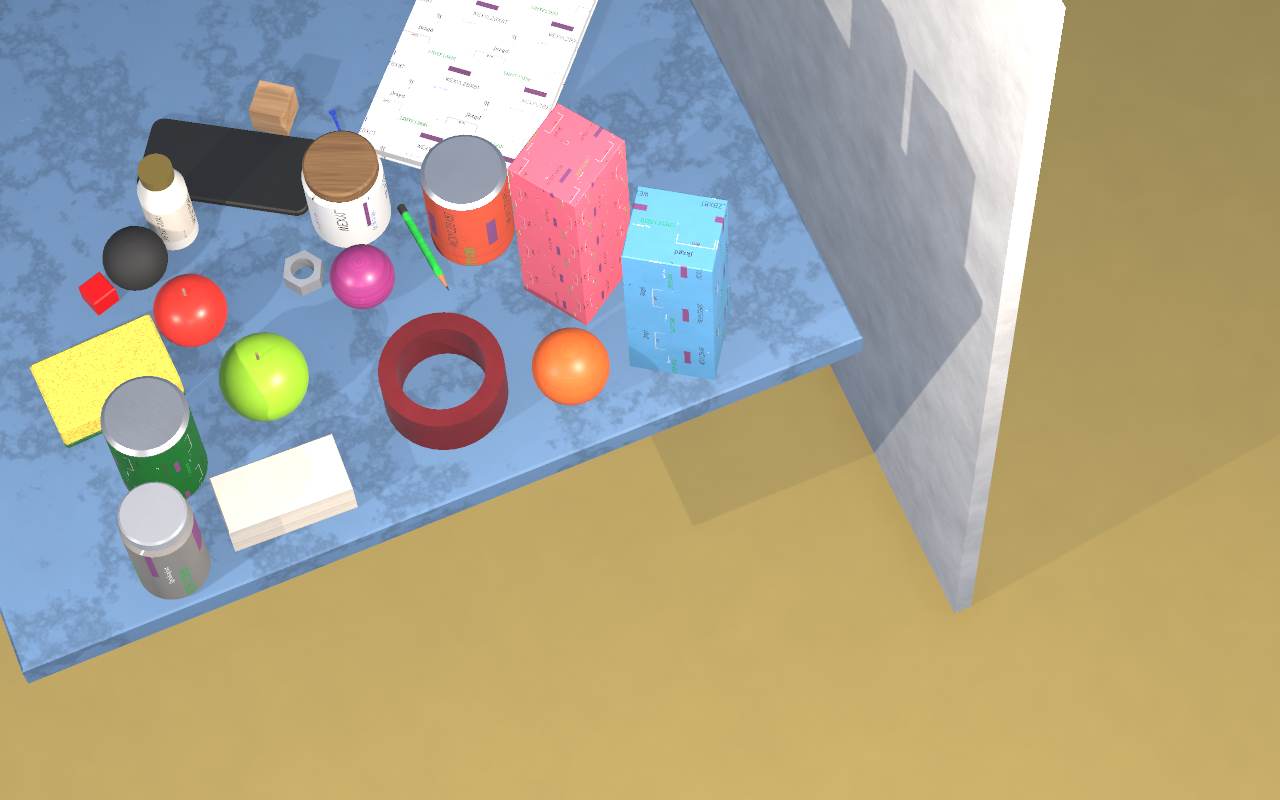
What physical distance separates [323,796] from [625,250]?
3.384ft

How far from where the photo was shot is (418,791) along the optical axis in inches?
137.86

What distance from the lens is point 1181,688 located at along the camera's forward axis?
352.3cm

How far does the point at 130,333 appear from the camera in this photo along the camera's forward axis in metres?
2.859

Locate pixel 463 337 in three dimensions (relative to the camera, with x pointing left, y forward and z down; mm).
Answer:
(151, 2840, -53)

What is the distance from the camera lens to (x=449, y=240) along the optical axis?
2.874m

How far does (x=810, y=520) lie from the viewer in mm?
3620

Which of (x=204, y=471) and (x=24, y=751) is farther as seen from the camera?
(x=24, y=751)

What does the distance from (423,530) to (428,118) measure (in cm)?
77.6

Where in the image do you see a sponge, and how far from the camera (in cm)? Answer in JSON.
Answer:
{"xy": [98, 374], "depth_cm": 284.3}

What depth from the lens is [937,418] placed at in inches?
129.80

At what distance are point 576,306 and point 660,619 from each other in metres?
0.784

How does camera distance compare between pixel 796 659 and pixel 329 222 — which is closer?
pixel 329 222

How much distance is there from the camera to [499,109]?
2964 mm

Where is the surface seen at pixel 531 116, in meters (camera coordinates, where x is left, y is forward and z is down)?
(0.097, 2.960, -0.253)

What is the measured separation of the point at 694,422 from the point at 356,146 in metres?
0.904

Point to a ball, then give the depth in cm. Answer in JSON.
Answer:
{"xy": [570, 366], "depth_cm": 279.9}

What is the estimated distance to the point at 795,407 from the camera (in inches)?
144.81
